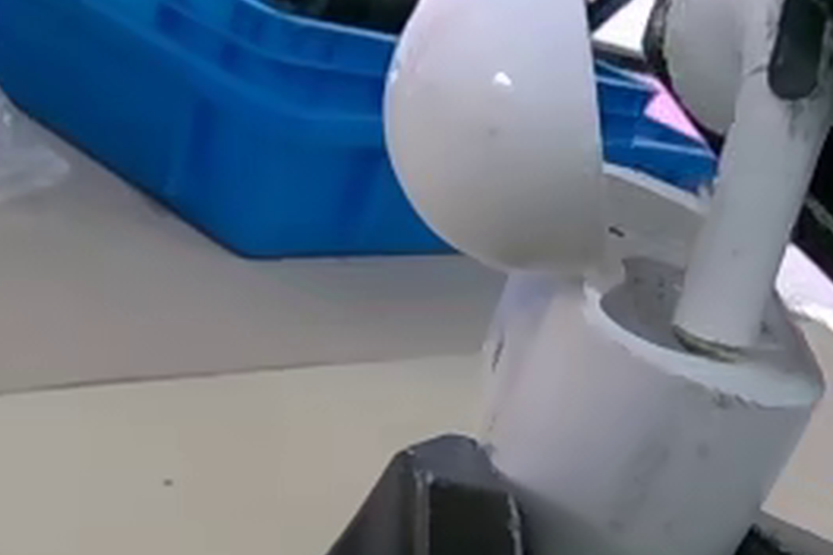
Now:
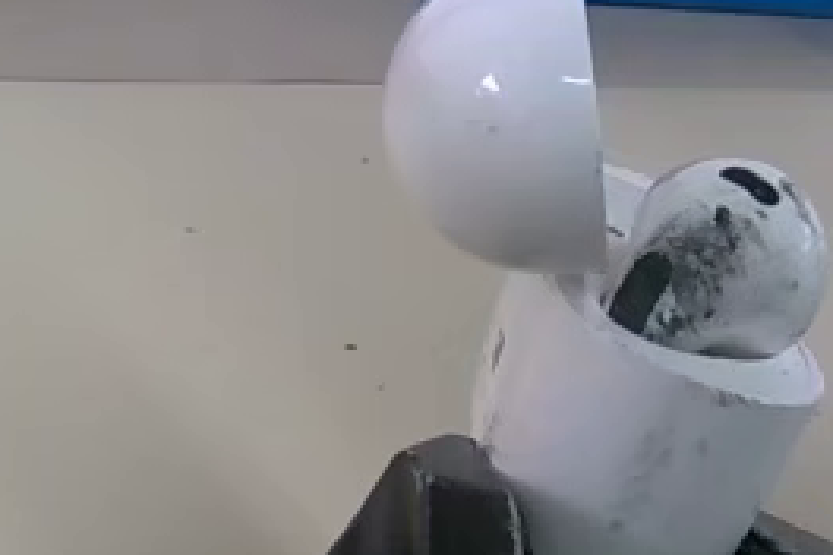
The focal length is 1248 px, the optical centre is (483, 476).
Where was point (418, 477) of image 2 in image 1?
on the gripper
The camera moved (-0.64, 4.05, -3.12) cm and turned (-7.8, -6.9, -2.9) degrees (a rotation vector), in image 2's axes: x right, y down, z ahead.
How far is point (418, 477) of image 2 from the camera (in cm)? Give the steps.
Match in image 1: it moves with the camera, so can't triangulate
Estimated depth ≈ 7.7 cm
